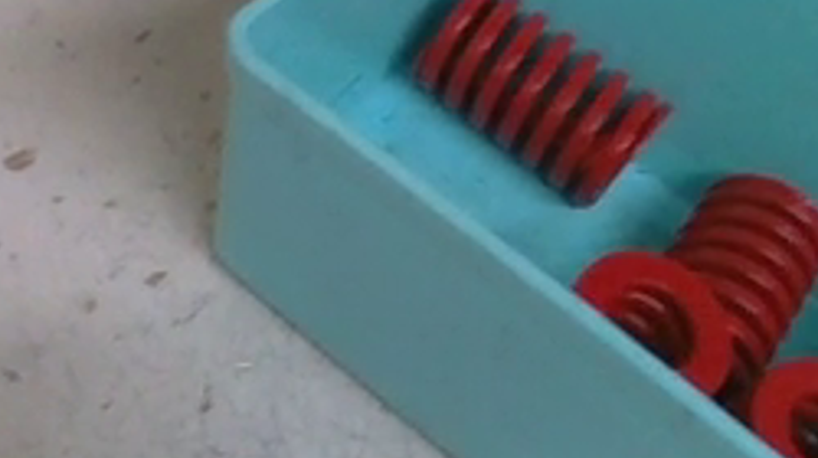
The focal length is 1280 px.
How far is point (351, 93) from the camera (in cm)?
29.4
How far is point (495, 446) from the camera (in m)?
0.240
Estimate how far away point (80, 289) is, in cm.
26.4
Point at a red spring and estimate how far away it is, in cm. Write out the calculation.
Location: (498, 63)
Endpoints: (446, 20), (628, 158)
Span in pixels = sqrt((628 - 446)^2 + (158 - 20)^2) = 228 px
True span: about 4.9 cm
Depth = focal length * true span / span in pixels = 1280 * 4.9 / 228 = 27.5 cm
